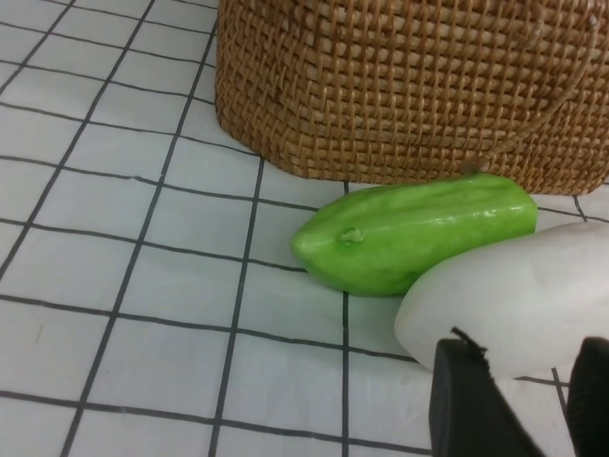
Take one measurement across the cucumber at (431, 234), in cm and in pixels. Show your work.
True size ≈ 11.0 cm
Opposite edges: (293, 252), (535, 222)
Size in pixels = sqrt((535 - 293)^2 + (252 - 222)^2) = 244 px
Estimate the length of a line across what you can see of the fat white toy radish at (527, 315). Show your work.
True size ≈ 5.1 cm
Opposite edges: (506, 241), (544, 369)
Size in pixels = sqrt((544 - 506)^2 + (369 - 241)^2) = 134 px
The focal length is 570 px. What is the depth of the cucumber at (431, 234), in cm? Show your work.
Distance = focal length * true size / size in pixels = 570 * 11.0 / 244 = 25.7 cm
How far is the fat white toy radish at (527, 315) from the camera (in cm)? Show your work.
Distance = focal length * true size / size in pixels = 570 * 5.1 / 134 = 21.7 cm
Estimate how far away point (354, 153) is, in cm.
29.3
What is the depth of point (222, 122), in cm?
31.2
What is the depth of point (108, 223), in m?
0.25
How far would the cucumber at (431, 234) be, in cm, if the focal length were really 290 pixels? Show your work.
Distance = focal length * true size / size in pixels = 290 * 11.0 / 244 = 13.1 cm
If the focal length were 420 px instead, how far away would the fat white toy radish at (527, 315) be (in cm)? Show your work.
Distance = focal length * true size / size in pixels = 420 * 5.1 / 134 = 16.0 cm
